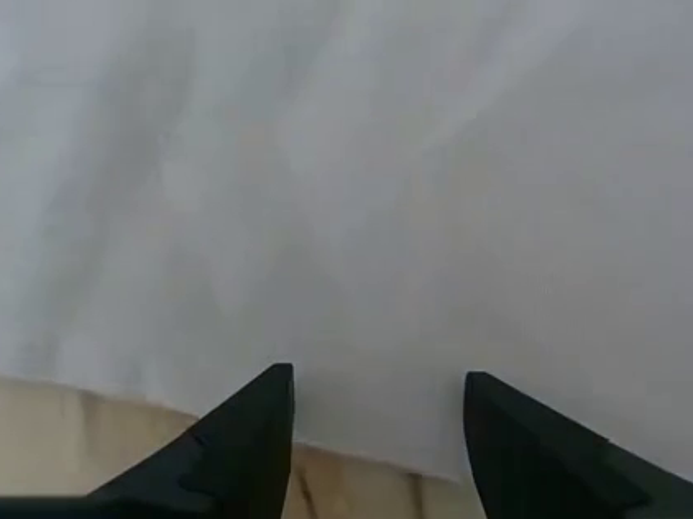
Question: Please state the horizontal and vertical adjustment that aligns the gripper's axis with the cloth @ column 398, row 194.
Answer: Right by 5 mm; up by 35 mm

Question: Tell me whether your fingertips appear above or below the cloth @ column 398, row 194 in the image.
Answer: Below

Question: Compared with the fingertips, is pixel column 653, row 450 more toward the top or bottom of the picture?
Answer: Bottom

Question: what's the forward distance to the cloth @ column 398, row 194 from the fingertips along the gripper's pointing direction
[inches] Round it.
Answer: Roughly 1 inch

